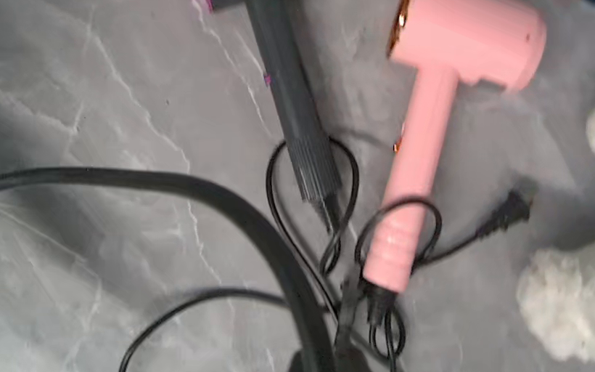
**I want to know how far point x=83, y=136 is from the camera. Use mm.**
413

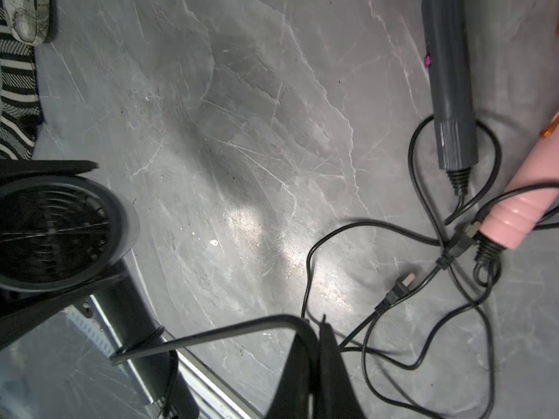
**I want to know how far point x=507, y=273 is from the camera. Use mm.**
226

